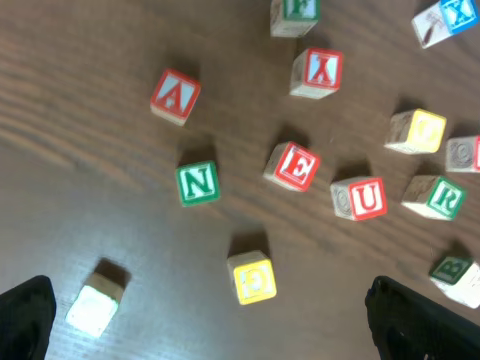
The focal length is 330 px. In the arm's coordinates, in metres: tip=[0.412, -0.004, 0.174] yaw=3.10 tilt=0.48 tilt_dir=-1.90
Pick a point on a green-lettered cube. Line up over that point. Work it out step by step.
Green-lettered cube: pixel (198, 183)
Spot straight below the gripper: (175, 219)
Offset right in the picture ≈ 0.016 m
Offset up in the picture ≈ 0.031 m
Picture right, in the arm's axes = (cos(yaw), sin(yaw)) = (cos(3.10), sin(3.10)) = (-0.999, 0.042)
Picture up, in the arm's axes = (-sin(yaw), cos(yaw)) = (-0.042, -0.999)
Move = offset right × picture right + offset up × picture up = 0.016 × (-0.999, 0.042) + 0.031 × (-0.042, -0.999) = (-0.017, -0.030) m
Goal = tip + move = (0.412, -0.004) + (-0.017, -0.030) = (0.395, -0.034) m
Length of the move = √((-0.017)² + (-0.030)²) = 0.034 m
Already lined up (within 0.02 m)? 0.034 ≥ 0.02, so no
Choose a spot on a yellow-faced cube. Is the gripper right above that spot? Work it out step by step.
Yellow-faced cube: pixel (249, 265)
Spot straight below the gripper: (175, 219)
Offset right in the picture ≈ 0.056 m
Offset up in the picture ≈ -0.033 m
Picture right, in the arm's axes = (cos(yaw), sin(yaw)) = (cos(3.10), sin(3.10)) = (-0.999, 0.042)
Picture up, in the arm's axes = (-sin(yaw), cos(yaw)) = (-0.042, -0.999)
Move = offset right × picture right + offset up × picture up = 0.056 × (-0.999, 0.042) + (-0.033) × (-0.042, -0.999) = (-0.055, 0.035) m
Goal = tip + move = (0.412, -0.004) + (-0.055, 0.035) = (0.357, 0.031) m
Length of the move = √((-0.055)² + 0.035²) = 0.065 m
Lined up (within 0.02 m)? 0.065 ≥ 0.02, so no
